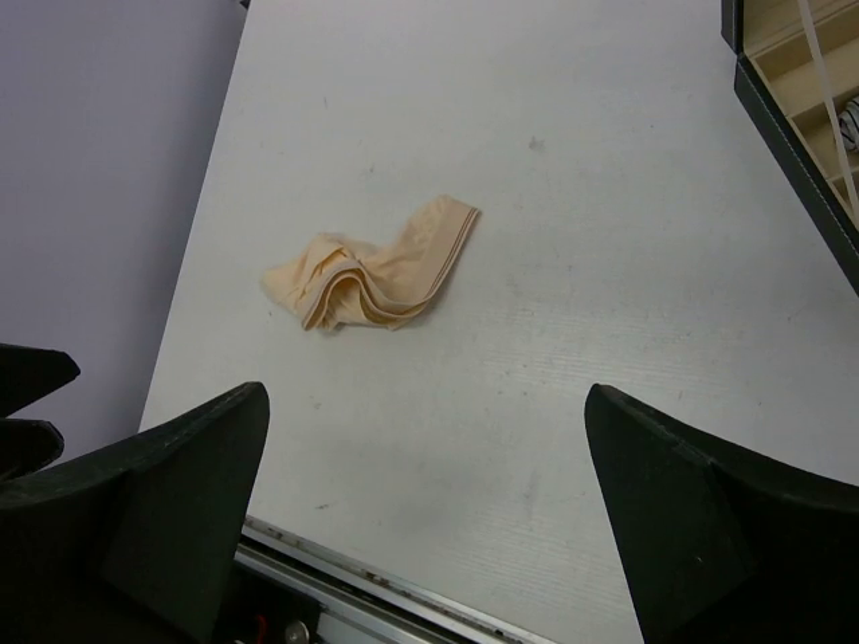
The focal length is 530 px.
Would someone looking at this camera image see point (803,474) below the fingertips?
Yes.
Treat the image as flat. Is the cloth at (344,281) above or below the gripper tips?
Above.
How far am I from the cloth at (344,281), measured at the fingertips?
Approx. 39.1 centimetres.
